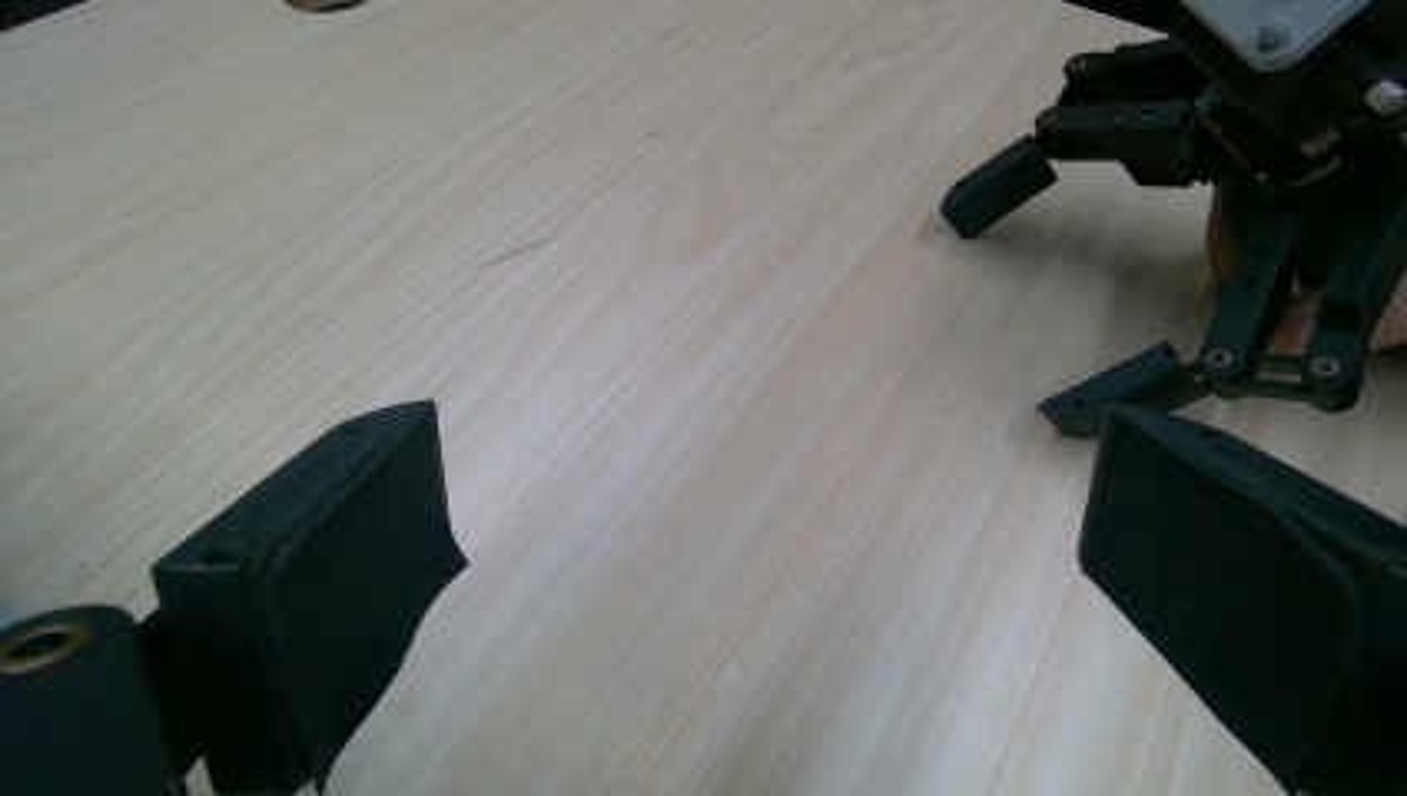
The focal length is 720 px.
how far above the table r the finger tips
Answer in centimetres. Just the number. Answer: 9.7
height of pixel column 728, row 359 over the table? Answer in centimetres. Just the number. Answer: 0.0
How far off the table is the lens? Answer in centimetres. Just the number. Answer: 19.2
